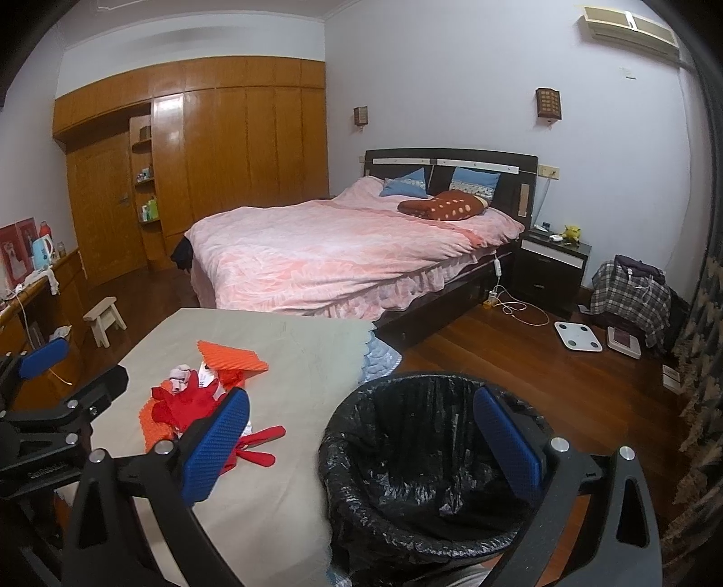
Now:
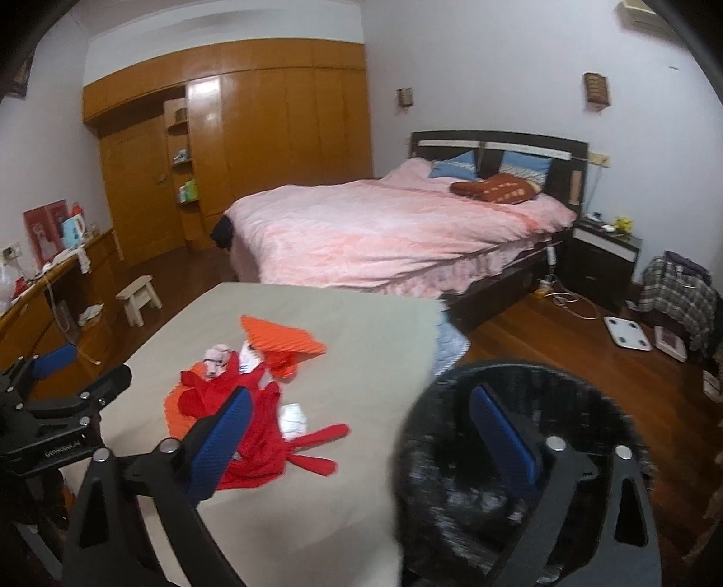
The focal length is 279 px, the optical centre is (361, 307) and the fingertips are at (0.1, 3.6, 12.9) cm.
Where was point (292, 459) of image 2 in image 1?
[240, 455]
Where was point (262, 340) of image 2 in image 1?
[216, 360]
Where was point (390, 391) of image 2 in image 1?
[319, 399]
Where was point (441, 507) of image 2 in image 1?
[352, 489]
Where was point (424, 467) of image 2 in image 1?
[336, 456]
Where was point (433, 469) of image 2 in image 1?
[342, 458]
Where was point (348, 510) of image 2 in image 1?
[284, 494]
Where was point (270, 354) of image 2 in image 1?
[222, 372]
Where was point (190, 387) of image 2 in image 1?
[161, 400]
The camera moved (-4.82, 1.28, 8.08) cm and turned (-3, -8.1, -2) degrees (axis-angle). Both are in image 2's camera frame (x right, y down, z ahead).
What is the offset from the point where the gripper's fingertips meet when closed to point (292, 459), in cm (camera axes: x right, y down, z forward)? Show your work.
Same point in image 1: (240, 455)
Lens distortion: too large to triangulate
Depth by eye ≈ 26.5 cm
Right of the camera ≈ -7.6 cm
Down from the camera ≈ 16.6 cm
From the fingertips = (right, down, depth) - fingertips = (-7.6, 16.6, 26.5) - (0.1, 3.6, 12.9) = (-7.7, 13.0, 13.6) cm
Would the fingertips close on that exact spot? no
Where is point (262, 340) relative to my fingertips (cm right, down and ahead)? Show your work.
Same point in image 1: (216, 360)
Lens distortion: too large to triangulate
Depth by eye ≈ 34.8 cm
Right of the camera ≈ -13.0 cm
Down from the camera ≈ 4.2 cm
From the fingertips = (right, down, depth) - fingertips = (-13.0, 4.2, 34.8) - (0.1, 3.6, 12.9) = (-13.1, 0.6, 21.9) cm
Would the fingertips close on that exact spot? no
